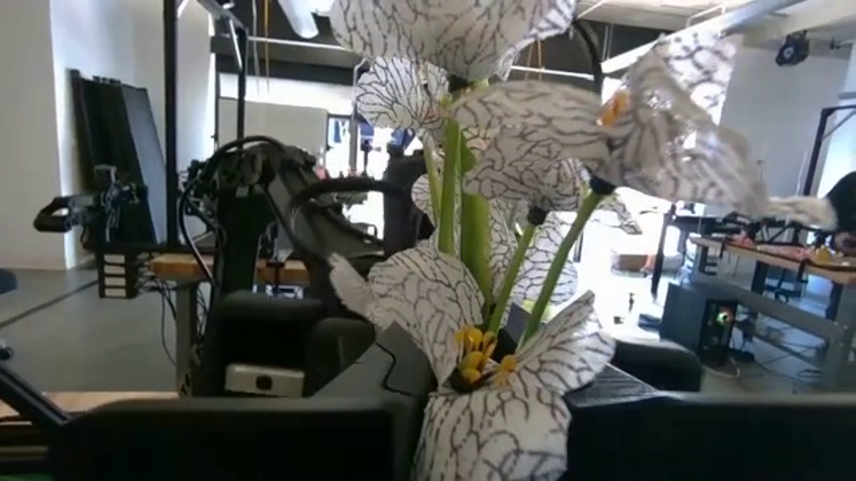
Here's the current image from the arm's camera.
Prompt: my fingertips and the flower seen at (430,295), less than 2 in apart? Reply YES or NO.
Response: YES

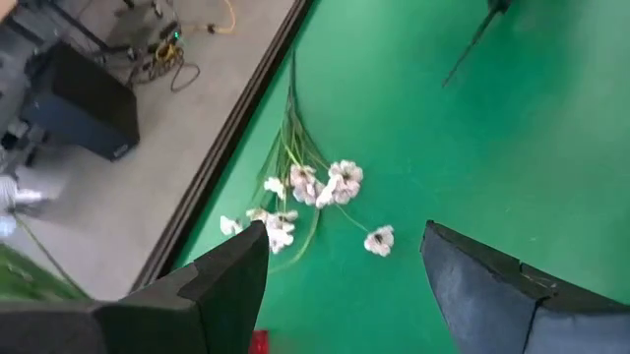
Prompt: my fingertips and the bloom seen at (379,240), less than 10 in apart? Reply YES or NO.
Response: YES

